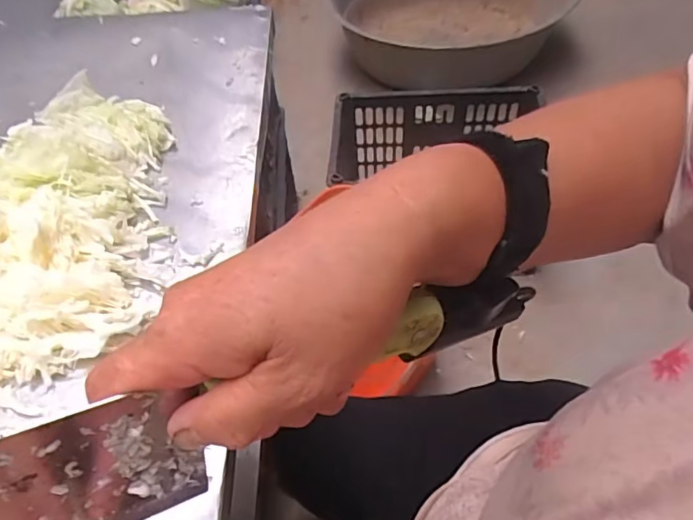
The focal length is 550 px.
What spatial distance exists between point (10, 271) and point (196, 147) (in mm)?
182

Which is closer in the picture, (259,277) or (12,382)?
(259,277)

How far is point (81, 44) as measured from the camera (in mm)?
534

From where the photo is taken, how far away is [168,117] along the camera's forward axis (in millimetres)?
464

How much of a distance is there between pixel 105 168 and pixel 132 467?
259 mm

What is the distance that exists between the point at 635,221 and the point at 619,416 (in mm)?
98

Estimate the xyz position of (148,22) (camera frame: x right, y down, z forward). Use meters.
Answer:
(-0.208, -0.248, 0.575)

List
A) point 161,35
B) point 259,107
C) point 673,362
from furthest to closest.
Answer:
point 161,35 → point 259,107 → point 673,362

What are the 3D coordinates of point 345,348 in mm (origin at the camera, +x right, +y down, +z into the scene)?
(-1, 29, 179)

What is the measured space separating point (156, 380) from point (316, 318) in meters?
0.058

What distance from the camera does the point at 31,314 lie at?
0.306 metres

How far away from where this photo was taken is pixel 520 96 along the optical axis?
52.80 inches

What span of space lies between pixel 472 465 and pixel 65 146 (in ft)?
1.292

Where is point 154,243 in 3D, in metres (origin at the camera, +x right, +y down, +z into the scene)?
(-0.135, -0.011, 0.374)

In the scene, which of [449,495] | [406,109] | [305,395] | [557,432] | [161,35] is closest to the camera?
[305,395]

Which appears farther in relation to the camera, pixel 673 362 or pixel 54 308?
pixel 54 308

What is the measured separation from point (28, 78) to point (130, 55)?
95mm

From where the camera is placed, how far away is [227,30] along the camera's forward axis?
0.559 m

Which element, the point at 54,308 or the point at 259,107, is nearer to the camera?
the point at 54,308

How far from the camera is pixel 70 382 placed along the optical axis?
0.312m

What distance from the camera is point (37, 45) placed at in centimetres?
54.3

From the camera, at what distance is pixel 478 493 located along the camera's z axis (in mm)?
412

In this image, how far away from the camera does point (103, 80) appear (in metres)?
0.503
